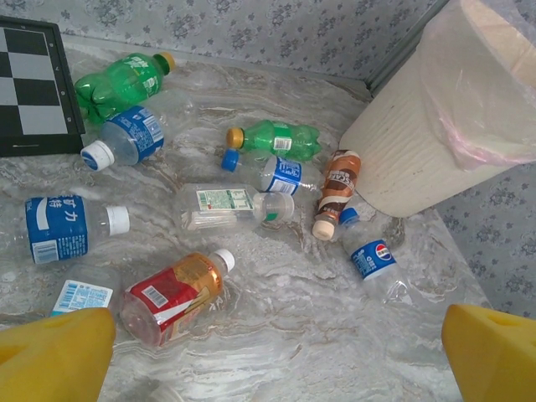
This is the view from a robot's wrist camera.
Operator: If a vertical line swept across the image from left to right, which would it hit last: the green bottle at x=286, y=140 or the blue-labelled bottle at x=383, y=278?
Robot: the blue-labelled bottle
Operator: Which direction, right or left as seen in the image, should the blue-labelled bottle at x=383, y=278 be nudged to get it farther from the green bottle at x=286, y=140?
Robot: right
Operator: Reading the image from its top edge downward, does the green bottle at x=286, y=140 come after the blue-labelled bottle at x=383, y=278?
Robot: no
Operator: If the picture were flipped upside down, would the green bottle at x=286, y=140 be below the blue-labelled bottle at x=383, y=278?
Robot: yes
